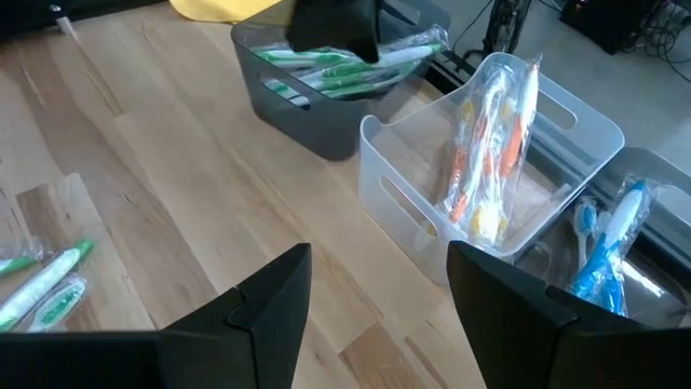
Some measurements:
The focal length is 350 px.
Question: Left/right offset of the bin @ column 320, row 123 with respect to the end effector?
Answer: Should be 3.9 centimetres left.

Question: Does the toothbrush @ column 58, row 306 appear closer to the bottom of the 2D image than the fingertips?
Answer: Yes.

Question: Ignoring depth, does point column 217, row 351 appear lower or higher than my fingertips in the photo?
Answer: In the photo, point column 217, row 351 appears lower than the fingertips.

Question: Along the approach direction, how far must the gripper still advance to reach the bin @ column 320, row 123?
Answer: 20.9 centimetres forward.

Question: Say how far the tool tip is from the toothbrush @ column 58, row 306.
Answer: Something like 23.6 centimetres.

